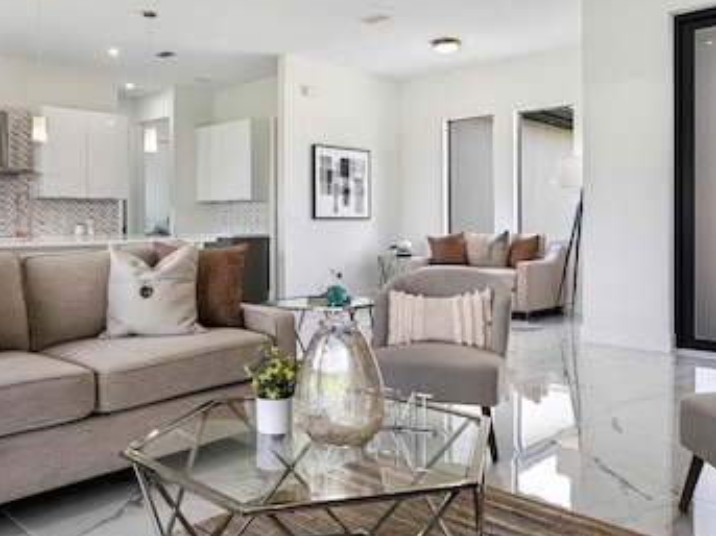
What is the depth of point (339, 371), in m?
1.77
